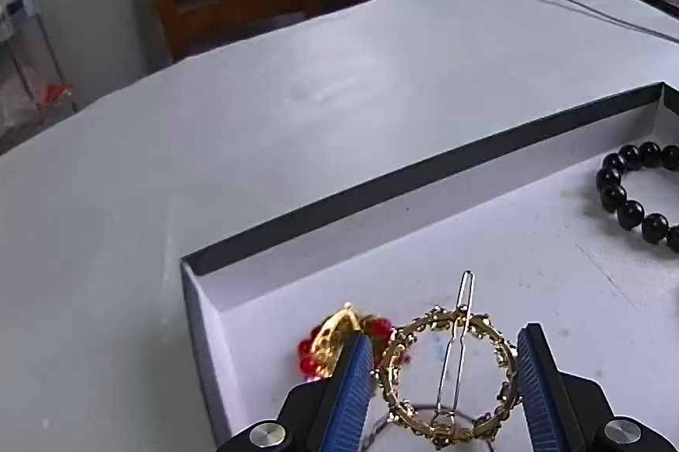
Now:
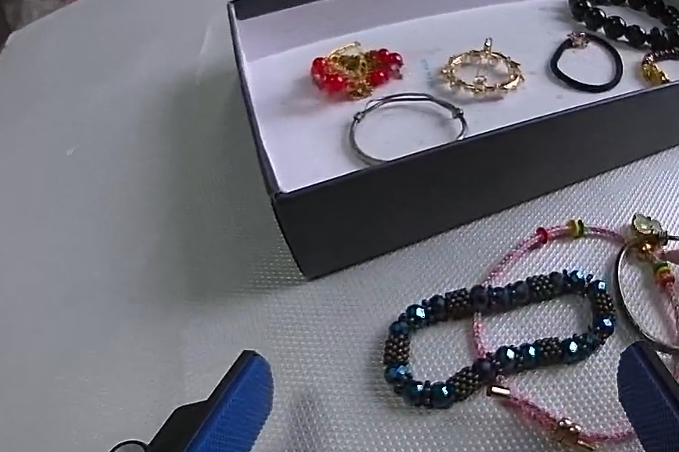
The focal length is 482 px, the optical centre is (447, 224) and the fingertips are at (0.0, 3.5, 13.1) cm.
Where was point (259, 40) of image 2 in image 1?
[228, 289]
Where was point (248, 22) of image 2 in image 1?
[210, 276]
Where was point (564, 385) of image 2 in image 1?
out of view
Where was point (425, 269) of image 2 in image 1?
out of view
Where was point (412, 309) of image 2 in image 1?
out of view
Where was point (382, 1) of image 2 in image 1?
[369, 223]
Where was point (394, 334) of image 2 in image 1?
out of view
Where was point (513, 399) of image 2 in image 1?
out of view
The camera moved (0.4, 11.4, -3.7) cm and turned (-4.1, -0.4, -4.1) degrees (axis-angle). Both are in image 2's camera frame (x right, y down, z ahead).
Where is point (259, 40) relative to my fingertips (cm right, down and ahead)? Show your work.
Same point in image 1: (228, 289)
Lens distortion: too large to triangulate
Depth: about 24.6 cm
Right of the camera: about -10.8 cm
Down from the camera: about -10.5 cm
Offset = (right, down, depth) - fingertips = (-10.8, -10.5, 24.6) - (0.0, 3.5, 13.1) = (-10.8, -14.0, 11.5) cm
Is that point where the fingertips would close? no
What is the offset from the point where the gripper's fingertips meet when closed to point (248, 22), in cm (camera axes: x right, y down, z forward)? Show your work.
Same point in image 1: (210, 276)
Lens distortion: too large to triangulate
Depth: about 23.6 cm
Right of the camera: about -11.1 cm
Down from the camera: about -11.3 cm
Offset = (right, down, depth) - fingertips = (-11.1, -11.3, 23.6) - (0.0, 3.5, 13.1) = (-11.1, -14.8, 10.5) cm
Is that point where the fingertips would close? no
